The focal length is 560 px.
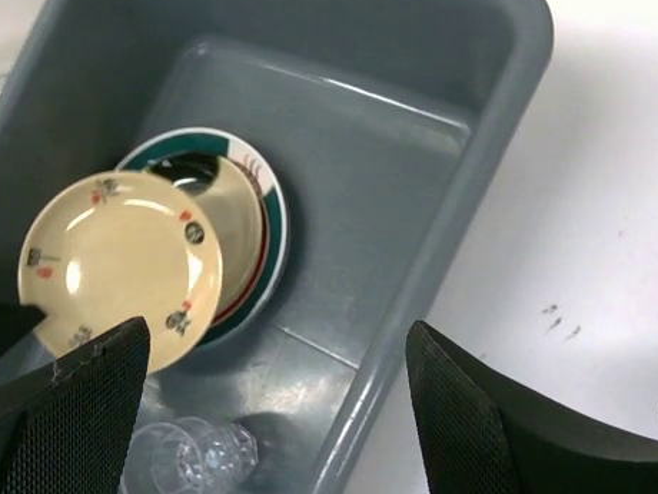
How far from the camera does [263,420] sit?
1.489 ft

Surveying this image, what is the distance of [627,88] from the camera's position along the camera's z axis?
0.439 m

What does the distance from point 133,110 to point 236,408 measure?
0.294m

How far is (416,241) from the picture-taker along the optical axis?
0.452m

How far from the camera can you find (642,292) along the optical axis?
1.313ft

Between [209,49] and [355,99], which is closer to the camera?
[355,99]

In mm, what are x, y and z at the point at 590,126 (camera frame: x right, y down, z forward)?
(198, -91, 439)

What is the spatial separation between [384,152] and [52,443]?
41.1 centimetres

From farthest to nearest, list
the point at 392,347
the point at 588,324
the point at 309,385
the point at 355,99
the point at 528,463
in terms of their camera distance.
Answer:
the point at 355,99 > the point at 309,385 > the point at 588,324 > the point at 392,347 > the point at 528,463

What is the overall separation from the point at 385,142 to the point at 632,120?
0.186m

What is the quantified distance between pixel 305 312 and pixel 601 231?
232mm

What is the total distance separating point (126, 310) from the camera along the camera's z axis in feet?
1.368

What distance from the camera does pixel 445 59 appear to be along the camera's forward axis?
0.408 metres

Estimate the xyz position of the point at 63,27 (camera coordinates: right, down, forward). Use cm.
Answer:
(-21.1, -17.4, 43.6)

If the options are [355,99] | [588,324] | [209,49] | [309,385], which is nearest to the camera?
[588,324]

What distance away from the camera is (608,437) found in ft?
0.252

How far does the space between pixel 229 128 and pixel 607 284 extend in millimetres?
340

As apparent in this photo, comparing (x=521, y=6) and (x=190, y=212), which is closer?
(x=521, y=6)

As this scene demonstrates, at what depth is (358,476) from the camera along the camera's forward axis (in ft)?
1.394

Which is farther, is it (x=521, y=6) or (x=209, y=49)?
(x=209, y=49)

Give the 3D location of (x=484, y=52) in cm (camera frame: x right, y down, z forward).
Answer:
(9.9, -12.5, 36.9)

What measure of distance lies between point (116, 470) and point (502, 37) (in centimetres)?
31.7

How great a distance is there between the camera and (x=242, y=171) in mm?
478
